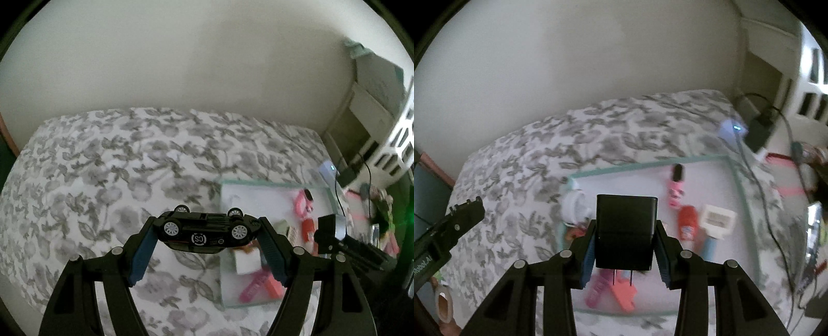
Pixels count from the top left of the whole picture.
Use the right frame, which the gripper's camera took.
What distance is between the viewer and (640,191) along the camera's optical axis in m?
0.266

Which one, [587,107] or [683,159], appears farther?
[587,107]

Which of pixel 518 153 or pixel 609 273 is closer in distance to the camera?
pixel 609 273

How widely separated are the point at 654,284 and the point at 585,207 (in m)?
0.164

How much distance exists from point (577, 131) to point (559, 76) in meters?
0.215

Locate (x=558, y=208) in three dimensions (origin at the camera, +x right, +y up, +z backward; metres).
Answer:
(-0.127, -0.052, -0.285)

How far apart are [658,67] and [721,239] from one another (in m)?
0.464

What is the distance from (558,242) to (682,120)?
0.365 m

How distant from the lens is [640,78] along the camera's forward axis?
0.408m

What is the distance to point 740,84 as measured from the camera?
34.8 centimetres

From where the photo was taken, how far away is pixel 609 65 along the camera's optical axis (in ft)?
1.228

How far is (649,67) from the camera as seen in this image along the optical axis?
1.231 ft

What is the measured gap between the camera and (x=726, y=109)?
33.1 centimetres

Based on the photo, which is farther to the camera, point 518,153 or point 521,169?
point 518,153

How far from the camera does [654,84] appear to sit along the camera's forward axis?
0.421m

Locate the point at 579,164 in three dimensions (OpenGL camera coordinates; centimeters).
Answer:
(-9.3, 3.8, -32.7)

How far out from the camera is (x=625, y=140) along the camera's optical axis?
326 millimetres
